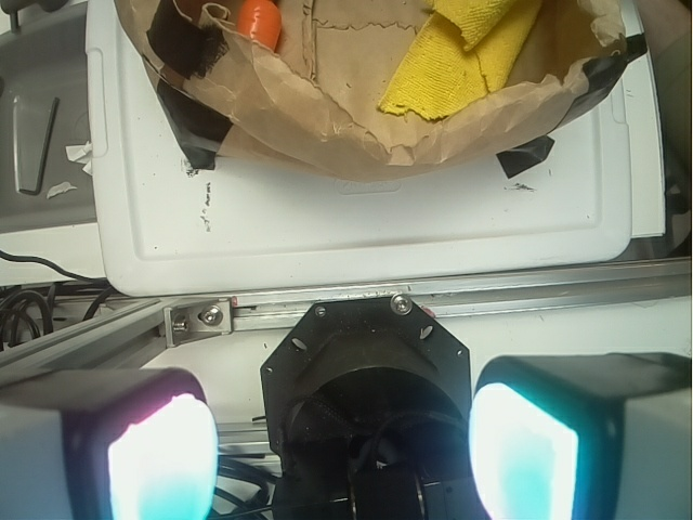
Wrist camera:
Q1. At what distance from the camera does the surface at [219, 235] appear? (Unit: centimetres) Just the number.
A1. 25.8

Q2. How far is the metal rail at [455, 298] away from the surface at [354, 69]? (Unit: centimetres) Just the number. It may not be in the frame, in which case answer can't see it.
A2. 17.4

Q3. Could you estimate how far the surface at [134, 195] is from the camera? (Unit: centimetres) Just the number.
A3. 25.8

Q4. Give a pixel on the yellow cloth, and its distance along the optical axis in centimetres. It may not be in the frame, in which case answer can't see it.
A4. [460, 60], 22.9 cm

